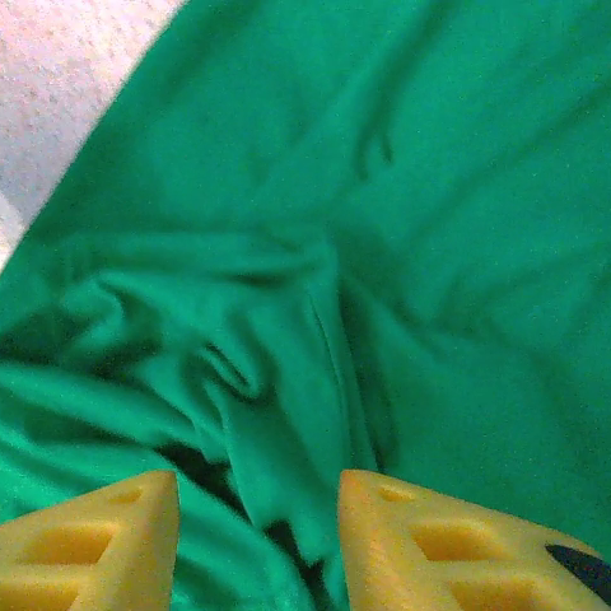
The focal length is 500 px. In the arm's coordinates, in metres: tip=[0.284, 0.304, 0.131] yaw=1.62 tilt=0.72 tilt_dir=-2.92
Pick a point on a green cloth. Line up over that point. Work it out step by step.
Green cloth: pixel (348, 236)
Where the gripper would land: (287, 472)
Gap right in the picture ≈ 0.025 m
Gap up in the picture ≈ 0.091 m
Picture right, in the arm's axes = (cos(yaw), sin(yaw)) = (cos(1.62), sin(1.62)) = (-0.049, 0.999)
Picture up, in the arm's axes = (-sin(yaw), cos(yaw)) = (-0.999, -0.049)
Move = gap right * picture right + gap up * picture up = 0.025 * (-0.049, 0.999) + 0.091 * (-0.999, -0.049) = (-0.092, 0.021) m
Target = tip + move = (0.284, 0.304) + (-0.092, 0.021) = (0.192, 0.325) m
Distance to move = sqrt((-0.092)^2 + 0.021^2) = 0.094 m
Lined up before moving (within 0.02 m)? 0.094 >= 0.02, so no
